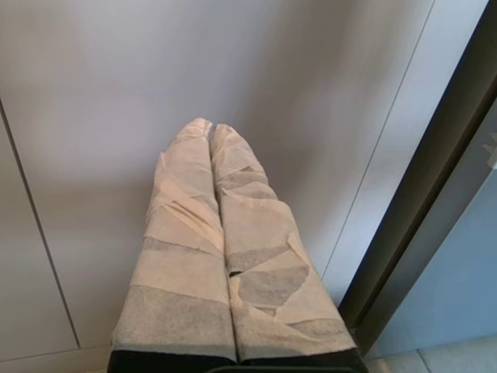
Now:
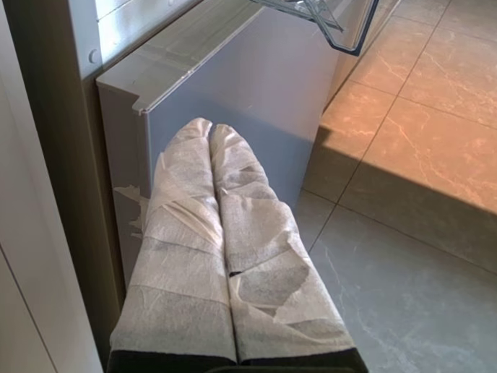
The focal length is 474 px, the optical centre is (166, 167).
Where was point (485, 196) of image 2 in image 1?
out of view
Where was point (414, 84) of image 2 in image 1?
out of view
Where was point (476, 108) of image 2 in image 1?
out of view
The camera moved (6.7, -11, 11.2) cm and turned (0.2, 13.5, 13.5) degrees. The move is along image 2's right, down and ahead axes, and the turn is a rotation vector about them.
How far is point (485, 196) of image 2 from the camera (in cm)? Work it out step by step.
Same point in image 1: out of view, so can't triangulate
Depth ~ 129.7 cm
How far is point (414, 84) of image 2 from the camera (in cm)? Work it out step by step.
Same point in image 1: out of view, so can't triangulate
Depth ~ 164.6 cm
